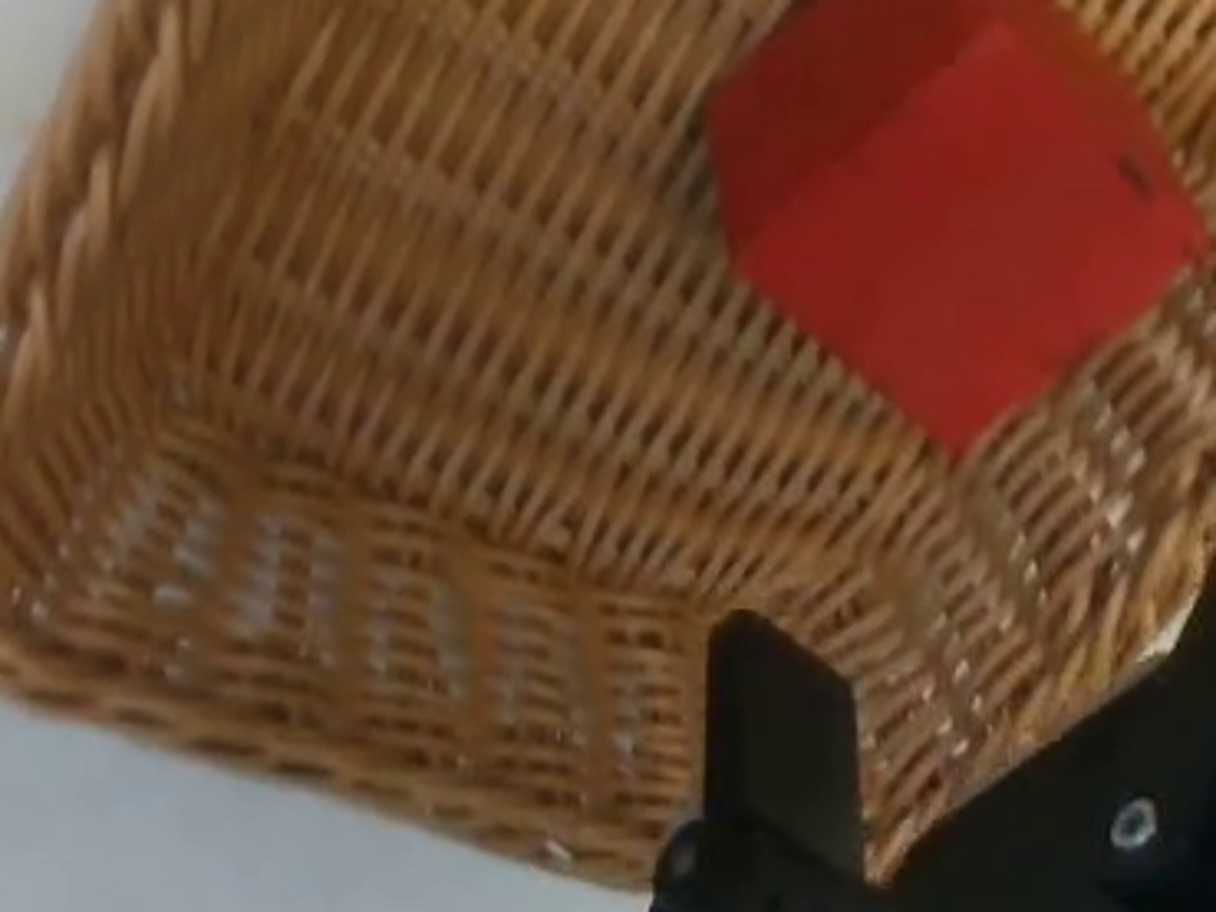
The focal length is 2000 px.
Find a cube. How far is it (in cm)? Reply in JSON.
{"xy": [950, 172], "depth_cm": 26.5}
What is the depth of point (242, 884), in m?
0.45
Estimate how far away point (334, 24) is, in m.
0.31
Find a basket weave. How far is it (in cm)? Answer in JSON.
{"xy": [301, 429], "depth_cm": 35.1}
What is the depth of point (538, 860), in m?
0.36
